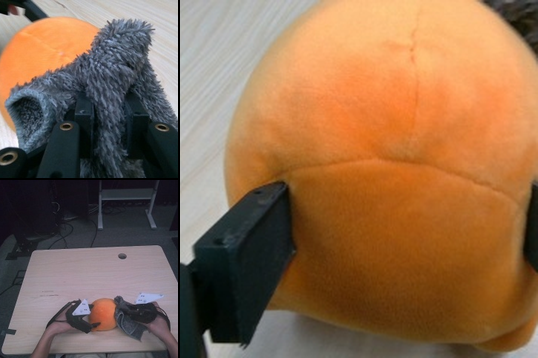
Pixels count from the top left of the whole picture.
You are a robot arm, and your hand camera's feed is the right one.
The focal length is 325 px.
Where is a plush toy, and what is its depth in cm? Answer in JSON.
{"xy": [398, 134], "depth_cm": 8.0}
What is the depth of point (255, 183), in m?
0.091
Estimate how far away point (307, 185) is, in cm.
8.5
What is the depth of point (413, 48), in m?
0.083
